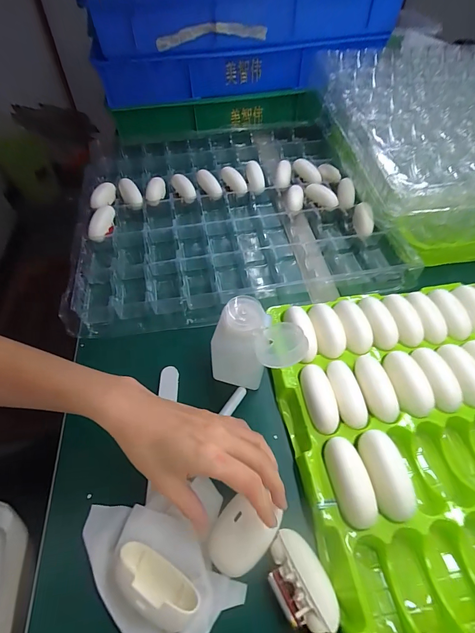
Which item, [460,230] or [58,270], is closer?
[460,230]

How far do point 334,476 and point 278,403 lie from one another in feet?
0.281

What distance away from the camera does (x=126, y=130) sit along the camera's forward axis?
0.664 metres

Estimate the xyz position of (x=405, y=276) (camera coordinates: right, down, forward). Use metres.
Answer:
(0.220, -0.052, 0.421)

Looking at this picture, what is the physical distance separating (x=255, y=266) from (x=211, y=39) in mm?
403

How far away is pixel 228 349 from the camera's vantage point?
0.991ft

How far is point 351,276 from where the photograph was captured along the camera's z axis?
0.406m

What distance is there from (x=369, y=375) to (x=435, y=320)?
4.57 inches

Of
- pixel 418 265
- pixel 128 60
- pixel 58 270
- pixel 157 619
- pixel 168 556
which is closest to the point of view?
pixel 157 619

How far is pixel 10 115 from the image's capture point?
144.1 cm

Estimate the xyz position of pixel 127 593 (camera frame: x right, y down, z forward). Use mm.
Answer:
(-79, 199, 231)

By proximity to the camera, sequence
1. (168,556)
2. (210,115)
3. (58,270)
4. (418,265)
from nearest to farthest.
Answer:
(168,556), (418,265), (210,115), (58,270)

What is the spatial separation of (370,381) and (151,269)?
30.8cm

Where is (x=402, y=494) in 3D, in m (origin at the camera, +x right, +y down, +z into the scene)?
(0.132, 0.142, 0.257)

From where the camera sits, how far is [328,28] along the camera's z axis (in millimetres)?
557

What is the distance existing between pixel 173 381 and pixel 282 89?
61.5 cm

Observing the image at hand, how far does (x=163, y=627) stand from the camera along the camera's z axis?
0.225 meters

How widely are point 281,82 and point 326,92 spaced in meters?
0.137

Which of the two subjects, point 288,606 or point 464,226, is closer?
point 288,606

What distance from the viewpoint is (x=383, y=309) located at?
1.178ft

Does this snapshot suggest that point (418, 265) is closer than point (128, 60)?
Yes

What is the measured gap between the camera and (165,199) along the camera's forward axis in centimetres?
51.5

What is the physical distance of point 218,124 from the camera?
2.203 feet
